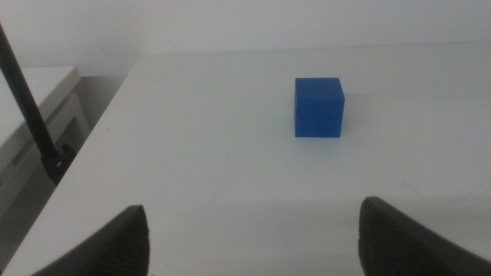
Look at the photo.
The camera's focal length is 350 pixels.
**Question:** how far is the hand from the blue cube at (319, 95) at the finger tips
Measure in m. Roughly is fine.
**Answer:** 0.26 metres.

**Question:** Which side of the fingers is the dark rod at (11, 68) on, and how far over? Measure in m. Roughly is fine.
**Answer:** 0.26 metres left.

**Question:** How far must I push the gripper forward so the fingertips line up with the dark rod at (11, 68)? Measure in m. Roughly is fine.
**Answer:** 0.28 metres.

